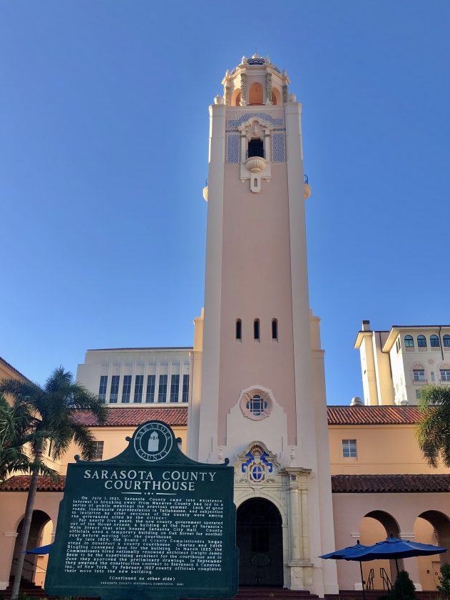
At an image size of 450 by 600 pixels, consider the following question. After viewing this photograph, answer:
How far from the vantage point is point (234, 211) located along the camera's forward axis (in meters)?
32.1

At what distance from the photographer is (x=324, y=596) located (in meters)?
24.4

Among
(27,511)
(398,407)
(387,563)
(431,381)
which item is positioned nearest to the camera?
(27,511)

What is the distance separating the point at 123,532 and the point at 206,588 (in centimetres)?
128

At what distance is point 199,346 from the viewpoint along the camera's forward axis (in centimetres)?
3012

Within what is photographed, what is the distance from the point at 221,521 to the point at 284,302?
74.9ft

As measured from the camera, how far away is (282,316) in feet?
98.1

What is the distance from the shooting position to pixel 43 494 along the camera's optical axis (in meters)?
30.1

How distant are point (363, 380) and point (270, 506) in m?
44.9

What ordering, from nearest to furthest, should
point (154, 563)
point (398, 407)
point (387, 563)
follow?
1. point (154, 563)
2. point (387, 563)
3. point (398, 407)

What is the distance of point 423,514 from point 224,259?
1765cm

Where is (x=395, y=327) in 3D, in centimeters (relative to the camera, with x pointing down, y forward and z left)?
(288, 6060, -1767)

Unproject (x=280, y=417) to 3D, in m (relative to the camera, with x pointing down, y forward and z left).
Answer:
(5.48, 27.49, -2.61)

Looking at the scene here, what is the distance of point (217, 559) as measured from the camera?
7433 mm

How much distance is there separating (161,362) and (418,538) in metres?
40.1

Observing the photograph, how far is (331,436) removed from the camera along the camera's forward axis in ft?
122

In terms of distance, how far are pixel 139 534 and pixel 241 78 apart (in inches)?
1319

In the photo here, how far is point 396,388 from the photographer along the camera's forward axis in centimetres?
6183

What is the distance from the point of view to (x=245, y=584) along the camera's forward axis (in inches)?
1000

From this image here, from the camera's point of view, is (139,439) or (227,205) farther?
(227,205)

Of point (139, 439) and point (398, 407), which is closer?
point (139, 439)

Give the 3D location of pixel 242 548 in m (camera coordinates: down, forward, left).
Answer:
(11.06, 26.06, -0.80)

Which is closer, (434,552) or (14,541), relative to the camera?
(434,552)
